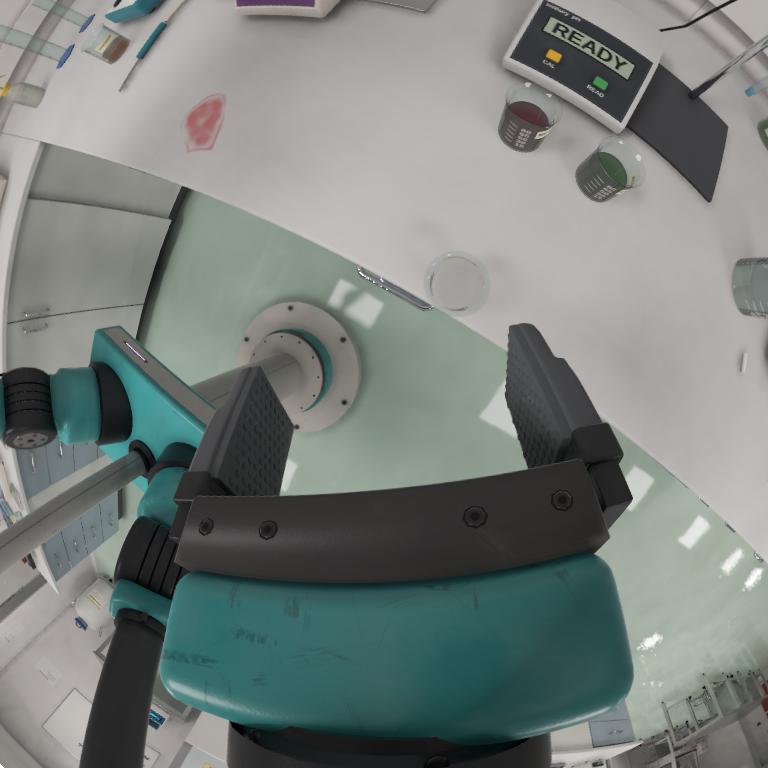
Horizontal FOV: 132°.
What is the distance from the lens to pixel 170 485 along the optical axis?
43.8 cm

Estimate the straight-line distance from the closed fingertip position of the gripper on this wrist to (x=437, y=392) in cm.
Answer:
115.7

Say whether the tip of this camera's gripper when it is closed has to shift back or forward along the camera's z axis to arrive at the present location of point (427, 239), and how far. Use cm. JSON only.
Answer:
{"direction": "forward", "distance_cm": 19.7}

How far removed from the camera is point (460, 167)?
0.30m

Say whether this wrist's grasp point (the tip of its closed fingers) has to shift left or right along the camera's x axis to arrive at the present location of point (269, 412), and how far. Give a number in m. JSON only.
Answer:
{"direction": "left", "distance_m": 0.047}

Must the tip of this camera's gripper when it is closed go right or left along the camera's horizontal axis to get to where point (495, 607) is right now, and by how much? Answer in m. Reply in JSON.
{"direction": "right", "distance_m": 0.017}

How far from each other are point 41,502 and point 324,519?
6.895 feet

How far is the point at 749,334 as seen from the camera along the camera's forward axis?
26.6cm

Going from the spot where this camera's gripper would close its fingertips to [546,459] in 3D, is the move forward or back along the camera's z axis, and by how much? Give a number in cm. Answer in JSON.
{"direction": "back", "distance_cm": 4.5}

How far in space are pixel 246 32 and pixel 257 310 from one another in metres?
1.11

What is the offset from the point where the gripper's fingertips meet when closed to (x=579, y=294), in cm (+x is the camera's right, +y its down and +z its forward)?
(21.3, -9.8, 18.2)

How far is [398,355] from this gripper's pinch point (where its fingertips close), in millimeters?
1135

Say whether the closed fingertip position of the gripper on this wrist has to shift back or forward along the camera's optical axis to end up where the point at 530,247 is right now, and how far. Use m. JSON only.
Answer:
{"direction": "forward", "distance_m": 0.180}

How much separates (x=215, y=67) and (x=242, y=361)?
45.49 inches

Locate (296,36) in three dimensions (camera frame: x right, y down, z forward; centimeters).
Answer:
(-12.3, -48.9, 27.1)

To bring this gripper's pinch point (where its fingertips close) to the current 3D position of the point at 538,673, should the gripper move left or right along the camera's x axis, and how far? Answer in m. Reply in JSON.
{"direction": "right", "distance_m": 0.022}

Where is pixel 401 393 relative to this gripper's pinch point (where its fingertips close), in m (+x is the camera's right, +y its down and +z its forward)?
(0.067, 0.038, 1.163)

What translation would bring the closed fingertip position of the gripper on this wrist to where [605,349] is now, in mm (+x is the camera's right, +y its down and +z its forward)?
(252, -39, 191)

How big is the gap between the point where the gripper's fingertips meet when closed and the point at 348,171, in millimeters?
308

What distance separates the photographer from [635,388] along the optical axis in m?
0.33
